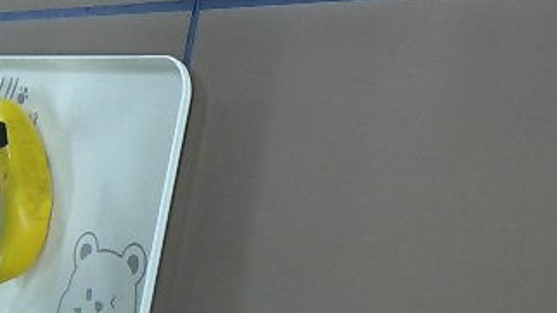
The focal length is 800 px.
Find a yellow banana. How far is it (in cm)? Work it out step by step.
Position in the image: (21, 161)
Edges: (11, 277), (22, 112)
Apparent span = sqrt((22 - 11)**2 + (277 - 112)**2) = 165 px
True span ~ 16.0 cm
Distance from the camera = focal length * true span / apparent span = 800 * 16.0 / 165 = 77.6 cm
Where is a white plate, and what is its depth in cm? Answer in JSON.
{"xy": [109, 116], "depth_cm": 71.4}
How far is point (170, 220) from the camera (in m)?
0.638
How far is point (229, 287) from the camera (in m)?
0.582
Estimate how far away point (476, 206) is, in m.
0.476
